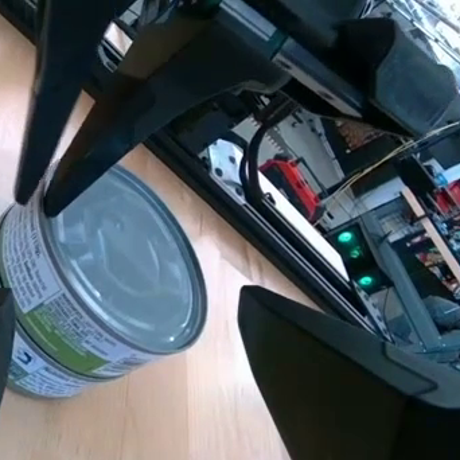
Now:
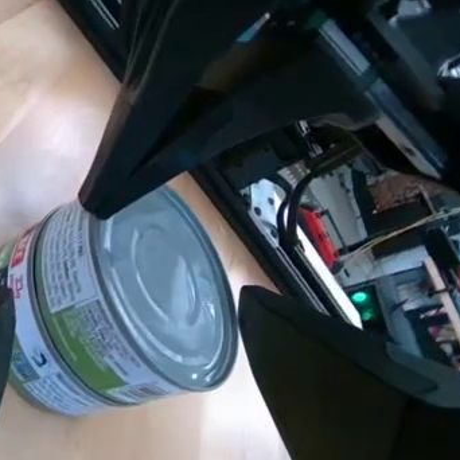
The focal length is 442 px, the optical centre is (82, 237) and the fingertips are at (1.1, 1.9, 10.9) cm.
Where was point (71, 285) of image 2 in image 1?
[36, 284]
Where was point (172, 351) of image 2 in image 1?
[144, 322]
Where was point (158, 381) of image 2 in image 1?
[136, 353]
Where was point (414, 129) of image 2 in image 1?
[327, 76]
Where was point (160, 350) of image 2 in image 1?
[133, 324]
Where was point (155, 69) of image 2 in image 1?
[48, 55]
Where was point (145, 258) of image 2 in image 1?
[105, 243]
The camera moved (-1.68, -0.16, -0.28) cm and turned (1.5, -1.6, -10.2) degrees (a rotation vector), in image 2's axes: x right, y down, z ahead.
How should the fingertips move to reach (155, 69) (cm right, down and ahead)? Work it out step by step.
Match in image 1: (48, 55)
Lens distortion: small
Without the rotation = (48, 55) rotated by (-1.5, 1.6, 10.2) degrees = (92, 66)
Disparity in x = 92 - 155 = -63 px
Pixels from centre = 92 - 82 = 10 px
Depth = (focal length * move right - pixels from centre * move ahead) / disparity = (442 * (-1.68) - 10 * (-0.28)) / (-63) = (-742.56 - (-2.8)) / (-63) = -739.76 / (-63) = 11.7 cm
Right of the camera = (x - centre x) * depth / focal length = (155 - 82) * 11.7 / 442 = 1.9 cm
Down from the camera = (y - centre y) * depth / focal length = (69 - 237) * 11.7 / 442 = -4.4 cm
From the fingertips = (right, down, depth) - fingertips = (1.9, -4.4, 11.7) - (1.1, 1.9, 10.9) = (0.8, -6.3, 0.8) cm
Would the fingertips close on that exact spot? no
